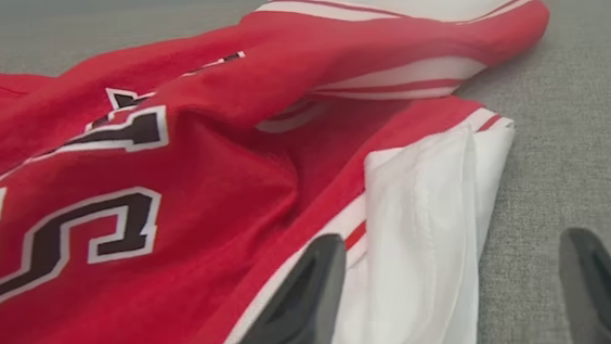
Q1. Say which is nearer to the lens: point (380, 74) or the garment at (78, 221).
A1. garment at (78, 221)

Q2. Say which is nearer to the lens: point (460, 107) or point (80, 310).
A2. point (80, 310)

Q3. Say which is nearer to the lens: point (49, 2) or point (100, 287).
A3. point (100, 287)

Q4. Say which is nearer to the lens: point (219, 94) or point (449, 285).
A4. point (449, 285)

